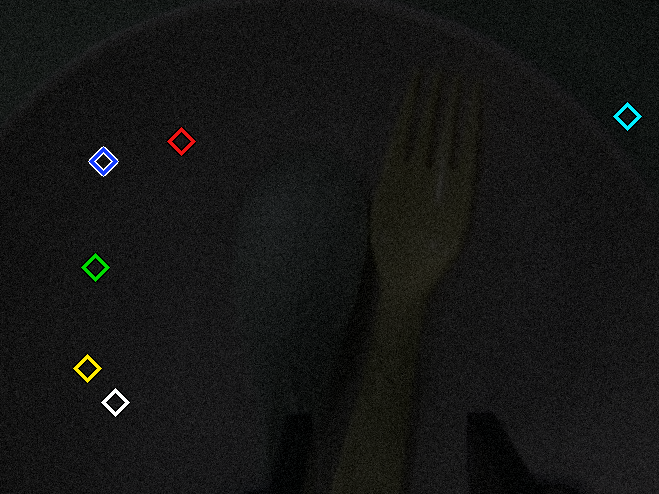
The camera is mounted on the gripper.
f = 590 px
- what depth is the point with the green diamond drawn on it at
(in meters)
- 0.167 m
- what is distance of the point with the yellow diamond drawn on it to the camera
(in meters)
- 0.172 m
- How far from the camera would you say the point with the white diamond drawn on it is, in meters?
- 0.174 m
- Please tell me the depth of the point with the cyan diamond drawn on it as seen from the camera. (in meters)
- 0.156 m
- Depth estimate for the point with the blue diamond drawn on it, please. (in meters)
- 0.157 m
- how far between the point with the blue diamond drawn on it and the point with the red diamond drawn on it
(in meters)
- 0.021 m
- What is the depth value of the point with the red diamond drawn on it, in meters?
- 0.159 m
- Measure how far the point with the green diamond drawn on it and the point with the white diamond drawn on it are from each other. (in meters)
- 0.040 m
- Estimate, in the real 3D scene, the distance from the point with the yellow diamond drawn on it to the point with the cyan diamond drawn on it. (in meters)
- 0.167 m
